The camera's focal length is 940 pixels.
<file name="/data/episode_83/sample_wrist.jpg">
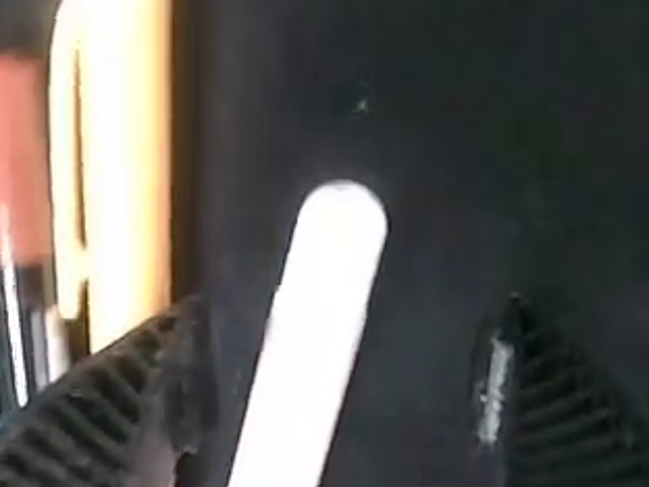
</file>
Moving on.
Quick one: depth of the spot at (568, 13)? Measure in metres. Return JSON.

{"answer_m": 0.118}

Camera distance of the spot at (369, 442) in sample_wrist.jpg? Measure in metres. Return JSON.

{"answer_m": 0.144}

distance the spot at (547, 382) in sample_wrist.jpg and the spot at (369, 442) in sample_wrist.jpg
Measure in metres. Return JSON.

{"answer_m": 0.040}

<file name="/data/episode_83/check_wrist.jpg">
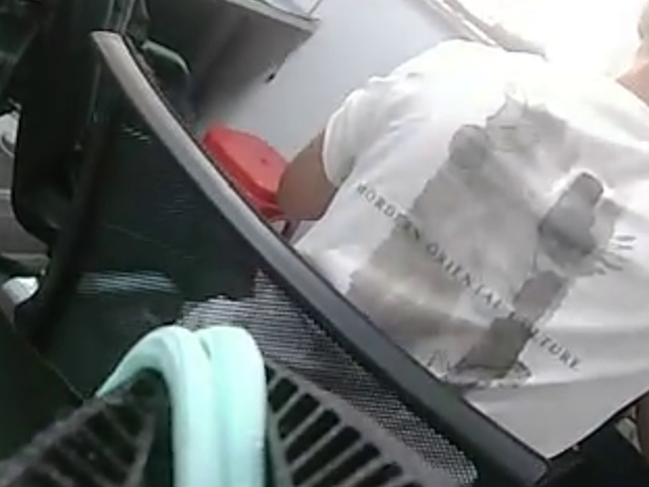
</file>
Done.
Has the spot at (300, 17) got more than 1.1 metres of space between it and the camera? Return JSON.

{"answer": true}

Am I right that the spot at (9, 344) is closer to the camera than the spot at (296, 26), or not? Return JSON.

{"answer": true}

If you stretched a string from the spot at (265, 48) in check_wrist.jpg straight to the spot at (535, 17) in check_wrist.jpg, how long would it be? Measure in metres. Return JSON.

{"answer_m": 0.648}

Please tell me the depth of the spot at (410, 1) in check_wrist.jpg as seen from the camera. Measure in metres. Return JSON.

{"answer_m": 2.173}

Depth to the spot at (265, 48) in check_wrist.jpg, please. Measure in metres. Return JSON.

{"answer_m": 2.294}

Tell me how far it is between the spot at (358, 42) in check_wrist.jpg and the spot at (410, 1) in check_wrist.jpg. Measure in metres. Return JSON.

{"answer_m": 0.155}

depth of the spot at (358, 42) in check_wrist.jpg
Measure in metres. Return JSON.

{"answer_m": 2.232}

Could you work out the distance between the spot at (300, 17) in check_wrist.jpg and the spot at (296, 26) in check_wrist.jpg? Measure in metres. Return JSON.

{"answer_m": 0.042}

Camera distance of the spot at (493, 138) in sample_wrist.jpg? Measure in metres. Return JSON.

{"answer_m": 0.124}

